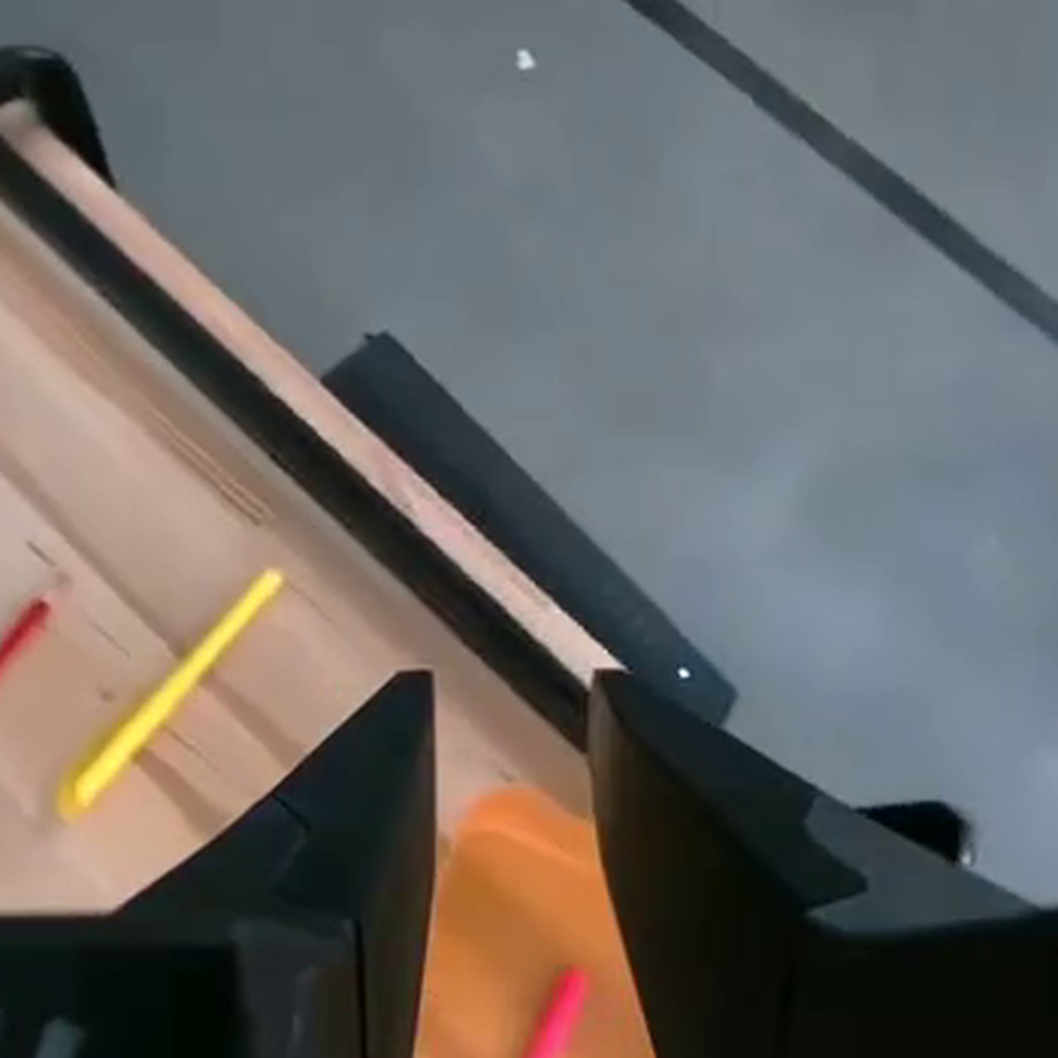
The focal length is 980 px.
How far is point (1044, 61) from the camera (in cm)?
186.9
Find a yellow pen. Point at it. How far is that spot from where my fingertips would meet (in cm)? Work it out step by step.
Where the fingertips would meet: at (525, 708), depth ≈ 10.9 cm
Yellow pen: at (101, 766), depth ≈ 41.7 cm
Forward = object depth - fingertip depth = 41.7 - 10.9 = 30.8 cm
Right of the fingertips ≈ -15.1 cm
Down from the fingertips ≈ 7.7 cm
Straight-line distance = √(forward² + right² + down²) = √(30.8² + (-15.1)² + 7.7²) = 35.2 cm
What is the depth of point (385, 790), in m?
0.074
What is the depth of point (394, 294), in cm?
152.8
